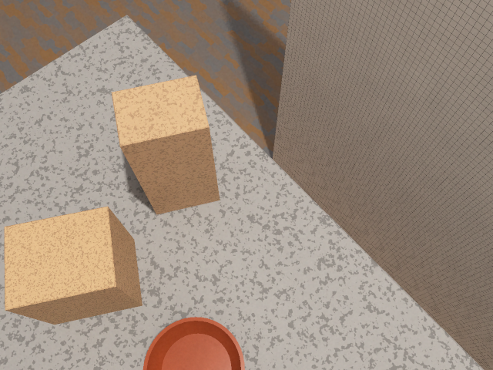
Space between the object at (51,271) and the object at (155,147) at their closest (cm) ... 3.2 cm
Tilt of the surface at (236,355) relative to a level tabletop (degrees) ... 67°
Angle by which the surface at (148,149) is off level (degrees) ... 90°
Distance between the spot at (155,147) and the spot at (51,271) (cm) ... 11.7 cm
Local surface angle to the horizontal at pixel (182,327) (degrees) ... 69°
